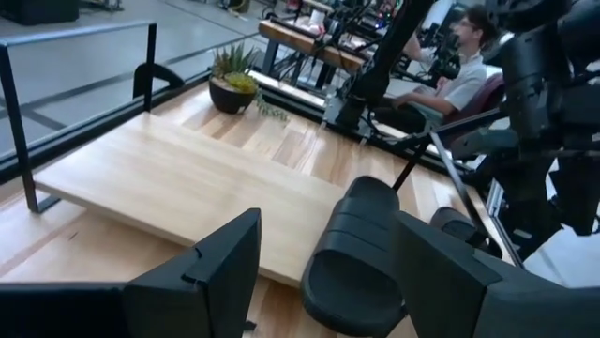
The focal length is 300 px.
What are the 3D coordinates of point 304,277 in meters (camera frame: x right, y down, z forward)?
(0.002, 0.100, 0.286)

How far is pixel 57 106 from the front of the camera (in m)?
1.967

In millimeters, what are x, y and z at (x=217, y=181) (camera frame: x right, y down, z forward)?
(-112, 13, 400)

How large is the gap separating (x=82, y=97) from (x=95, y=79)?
13.92 inches

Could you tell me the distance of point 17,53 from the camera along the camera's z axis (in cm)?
232.7

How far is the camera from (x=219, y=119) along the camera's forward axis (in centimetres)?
62.6

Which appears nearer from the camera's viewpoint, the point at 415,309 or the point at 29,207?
the point at 415,309

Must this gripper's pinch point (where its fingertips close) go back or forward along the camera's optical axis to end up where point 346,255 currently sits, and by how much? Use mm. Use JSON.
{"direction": "forward", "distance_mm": 185}

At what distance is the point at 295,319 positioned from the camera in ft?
1.062

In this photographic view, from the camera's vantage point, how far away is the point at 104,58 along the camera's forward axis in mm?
2747

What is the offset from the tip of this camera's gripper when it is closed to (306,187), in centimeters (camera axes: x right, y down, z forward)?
(-0.4, 0.4, 34.7)

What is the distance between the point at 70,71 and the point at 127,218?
277.0cm

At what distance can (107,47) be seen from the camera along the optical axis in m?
2.975

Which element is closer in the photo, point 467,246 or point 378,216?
point 467,246

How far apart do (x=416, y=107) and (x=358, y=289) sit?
21.36 inches

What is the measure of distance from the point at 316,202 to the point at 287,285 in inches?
4.97

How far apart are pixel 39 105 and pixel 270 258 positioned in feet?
7.668

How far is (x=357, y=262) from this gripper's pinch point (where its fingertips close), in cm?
20.1

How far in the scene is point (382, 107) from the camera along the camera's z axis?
2.432ft

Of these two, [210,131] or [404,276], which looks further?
[210,131]

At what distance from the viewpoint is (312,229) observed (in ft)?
1.273

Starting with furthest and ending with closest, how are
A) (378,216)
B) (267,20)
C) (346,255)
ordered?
(267,20), (378,216), (346,255)

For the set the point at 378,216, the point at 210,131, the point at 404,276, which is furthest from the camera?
the point at 210,131

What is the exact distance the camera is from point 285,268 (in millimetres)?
323

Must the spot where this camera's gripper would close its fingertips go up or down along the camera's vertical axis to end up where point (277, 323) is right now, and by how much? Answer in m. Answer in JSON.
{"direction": "down", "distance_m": 0.138}

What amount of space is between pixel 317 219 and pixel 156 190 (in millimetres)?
202

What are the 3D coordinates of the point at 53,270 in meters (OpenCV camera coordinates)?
(-0.235, 0.094, 0.285)
